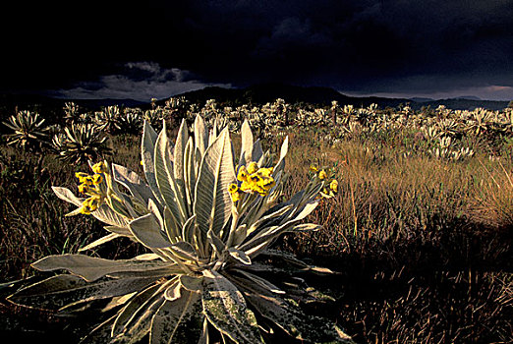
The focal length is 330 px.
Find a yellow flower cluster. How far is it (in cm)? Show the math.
Pixel: (92, 188)
Edge pixels: (87, 214), (98, 162)
Apparent size = √((98 − 87)² + (214 − 162)²) = 53 px
Physical size ≈ 13.0 cm
Distance = focal length × physical size / apparent size = 330 × 13.0 / 53 = 80.9 cm
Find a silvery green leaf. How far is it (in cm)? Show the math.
Pixel: (74, 291)
Edge pixels: (9, 299), (158, 277)
Apparent size = √((158 − 9)² + (299 − 277)²) = 151 px
Physical size ≈ 37.1 cm
Distance = focal length × physical size / apparent size = 330 × 37.1 / 151 = 81.1 cm
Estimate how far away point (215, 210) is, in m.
0.853
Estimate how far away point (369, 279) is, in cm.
126.1
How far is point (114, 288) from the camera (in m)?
0.817
